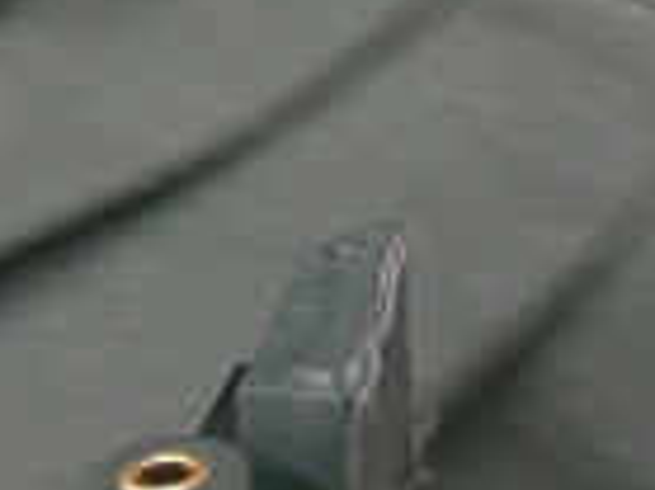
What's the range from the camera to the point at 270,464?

74 millimetres.

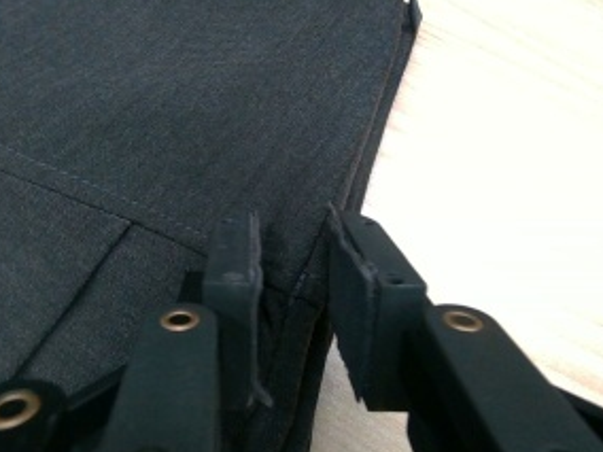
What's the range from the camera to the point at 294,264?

111 millimetres.

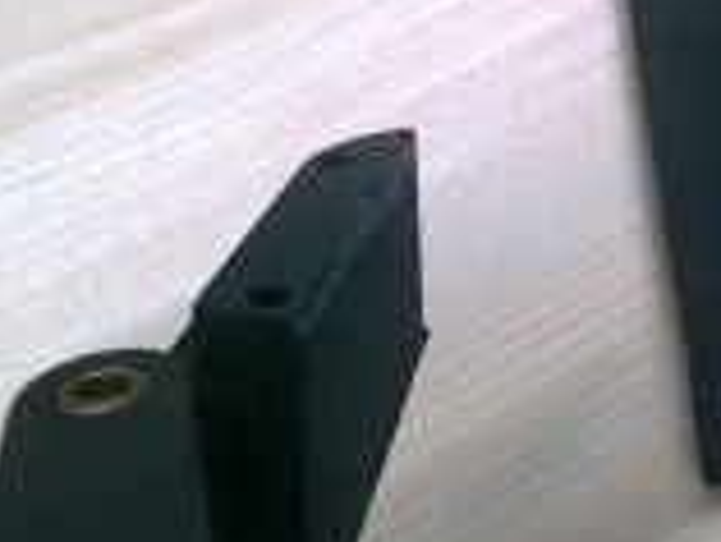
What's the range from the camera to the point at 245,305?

76 millimetres.

